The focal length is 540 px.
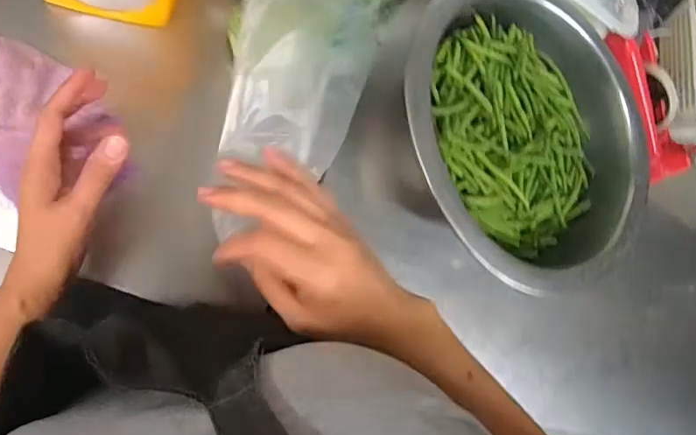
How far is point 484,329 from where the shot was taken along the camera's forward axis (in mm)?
539

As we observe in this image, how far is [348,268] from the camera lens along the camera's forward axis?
32.6cm

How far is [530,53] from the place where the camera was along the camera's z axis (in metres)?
0.522

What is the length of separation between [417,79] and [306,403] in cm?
27.8

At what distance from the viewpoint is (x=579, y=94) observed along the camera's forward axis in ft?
1.854

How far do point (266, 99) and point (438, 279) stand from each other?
0.257 meters

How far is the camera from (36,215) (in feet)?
0.988

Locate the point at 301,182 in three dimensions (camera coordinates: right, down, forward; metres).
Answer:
(-0.030, -0.023, 0.352)

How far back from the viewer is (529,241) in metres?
0.521

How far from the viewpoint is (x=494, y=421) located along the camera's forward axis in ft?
1.177

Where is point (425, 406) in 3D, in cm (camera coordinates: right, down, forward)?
(3.9, 8.7, 24.1)

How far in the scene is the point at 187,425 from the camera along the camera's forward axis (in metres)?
0.221

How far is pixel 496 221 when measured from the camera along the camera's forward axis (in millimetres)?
496

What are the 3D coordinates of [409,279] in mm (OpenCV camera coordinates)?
(60, 59, 518)

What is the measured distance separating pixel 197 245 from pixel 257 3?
203 mm
